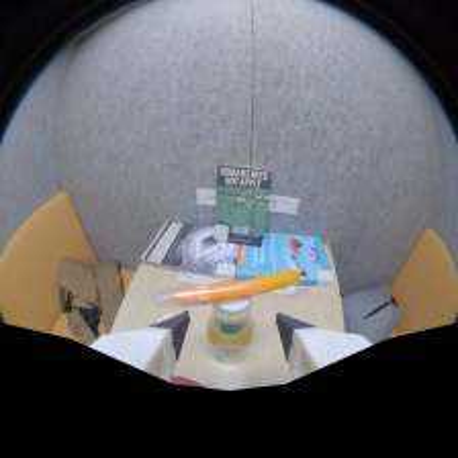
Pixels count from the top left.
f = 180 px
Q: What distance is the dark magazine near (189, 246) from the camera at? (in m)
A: 0.496 m
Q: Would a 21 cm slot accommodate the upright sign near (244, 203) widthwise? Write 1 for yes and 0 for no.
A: 1
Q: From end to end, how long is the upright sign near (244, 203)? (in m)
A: 0.202 m
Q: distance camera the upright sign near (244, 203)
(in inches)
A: 18.5 in
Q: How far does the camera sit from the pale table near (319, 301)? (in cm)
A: 37.0 cm
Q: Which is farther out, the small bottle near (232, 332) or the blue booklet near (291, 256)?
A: the blue booklet
